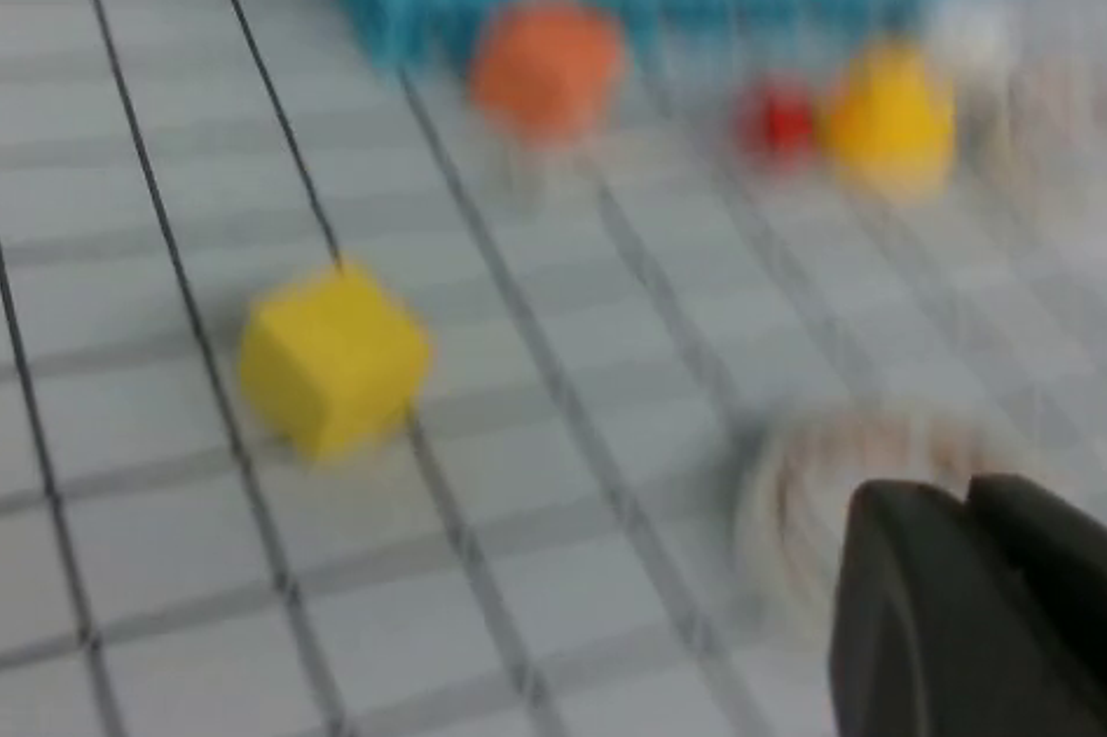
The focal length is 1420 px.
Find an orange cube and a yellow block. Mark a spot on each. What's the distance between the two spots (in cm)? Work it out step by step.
Orange cube: pixel (546, 66), depth ≈ 45.1 cm
Yellow block: pixel (333, 366), depth ≈ 35.5 cm
Gap across the image ≈ 10.6 cm
Depth gap = 45.1 - 35.5 = 9.6 cm
Distance = √(gap across the image² + depth gap²) = √(10.6² + 9.6²) = 14.3 cm
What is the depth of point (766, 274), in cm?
45.7
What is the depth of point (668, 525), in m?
0.377
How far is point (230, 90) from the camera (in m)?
0.463
